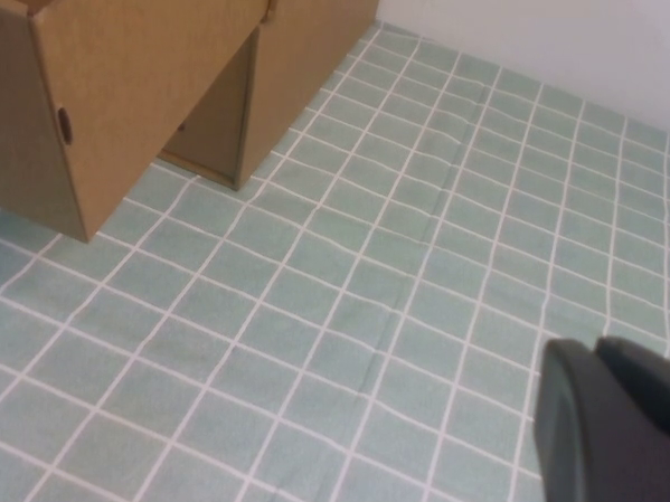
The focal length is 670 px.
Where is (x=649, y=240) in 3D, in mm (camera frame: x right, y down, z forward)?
(277, -9, 604)

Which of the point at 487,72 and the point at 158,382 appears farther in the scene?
the point at 487,72

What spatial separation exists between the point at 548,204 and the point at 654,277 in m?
0.11

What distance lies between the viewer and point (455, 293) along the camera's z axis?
50.6 cm

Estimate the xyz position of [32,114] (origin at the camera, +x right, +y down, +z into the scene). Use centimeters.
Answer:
(-11.0, -5.0, 24.8)

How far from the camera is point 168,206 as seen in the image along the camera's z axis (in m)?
0.50

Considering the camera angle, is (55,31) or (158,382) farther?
(158,382)

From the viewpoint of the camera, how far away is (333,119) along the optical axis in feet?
2.07

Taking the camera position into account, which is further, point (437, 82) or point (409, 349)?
point (437, 82)

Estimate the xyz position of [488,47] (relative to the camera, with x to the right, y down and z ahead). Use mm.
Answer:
(169, -225, 753)

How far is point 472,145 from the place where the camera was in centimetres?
64.8

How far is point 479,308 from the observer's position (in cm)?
50.1

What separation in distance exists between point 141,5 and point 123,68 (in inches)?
1.03

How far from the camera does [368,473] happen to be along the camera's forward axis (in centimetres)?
38.9

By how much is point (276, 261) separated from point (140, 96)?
20.7 cm

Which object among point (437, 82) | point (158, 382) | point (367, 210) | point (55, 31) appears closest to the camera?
point (55, 31)

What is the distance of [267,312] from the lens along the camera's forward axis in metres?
0.46

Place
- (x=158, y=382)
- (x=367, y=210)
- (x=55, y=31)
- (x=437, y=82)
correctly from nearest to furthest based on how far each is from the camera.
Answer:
(x=55, y=31) < (x=158, y=382) < (x=367, y=210) < (x=437, y=82)

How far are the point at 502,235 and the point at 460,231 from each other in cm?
3.8

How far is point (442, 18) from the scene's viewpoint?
0.75m

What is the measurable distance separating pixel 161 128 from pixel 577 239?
1.264 feet

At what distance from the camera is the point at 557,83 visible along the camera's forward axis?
75.3 cm

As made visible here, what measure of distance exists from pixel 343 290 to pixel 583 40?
41.9 cm
